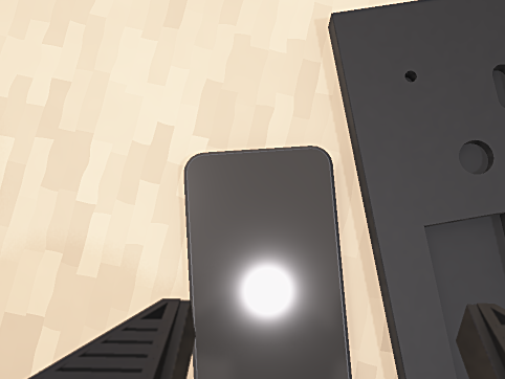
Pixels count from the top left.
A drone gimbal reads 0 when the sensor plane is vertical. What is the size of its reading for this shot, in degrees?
78 deg

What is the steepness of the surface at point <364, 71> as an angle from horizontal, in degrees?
0 deg

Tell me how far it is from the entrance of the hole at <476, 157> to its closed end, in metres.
0.006 m

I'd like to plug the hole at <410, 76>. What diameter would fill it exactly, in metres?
0.006 m

